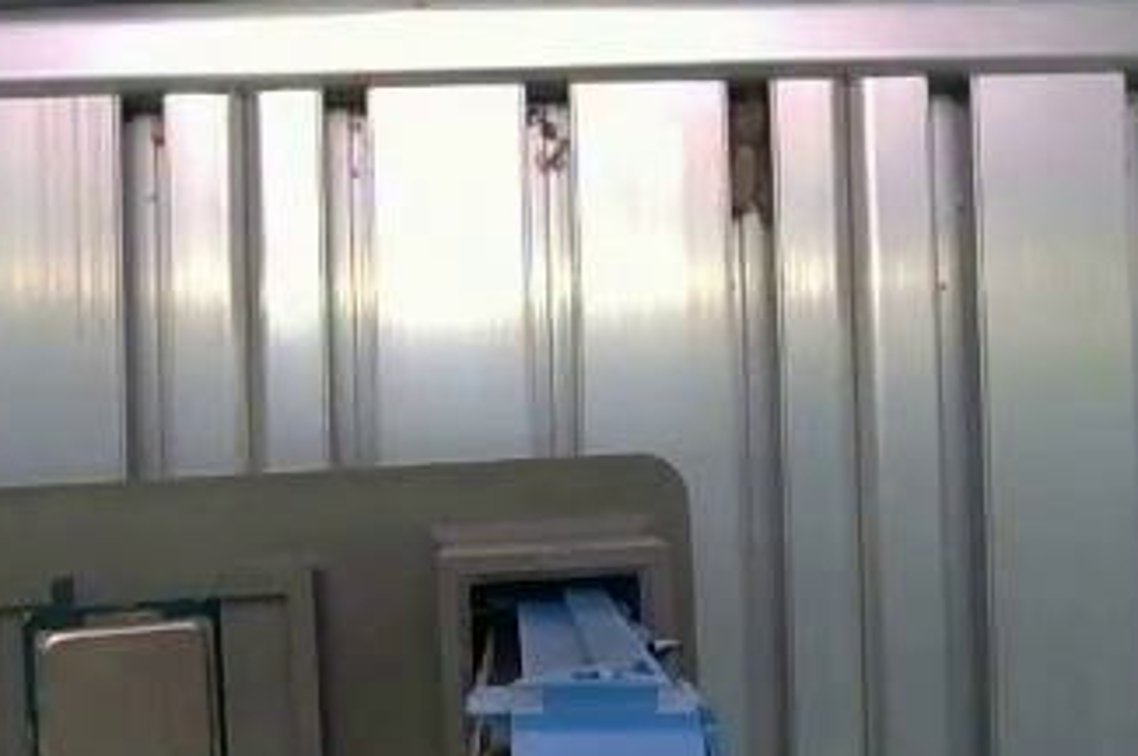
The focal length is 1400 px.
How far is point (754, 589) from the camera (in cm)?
27.5
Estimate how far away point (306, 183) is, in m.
0.275
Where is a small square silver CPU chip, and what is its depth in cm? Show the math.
Position in the image: (120, 680)
Opposite edges: (37, 710), (216, 700)
Size in pixels = √((216 - 37)² + (710 - 700)²) = 179 px
True size ≈ 3.2 cm
Depth = focal length · true size / size in pixels = 1400 · 3.2 / 179 = 25.0 cm
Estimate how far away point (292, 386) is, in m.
0.274
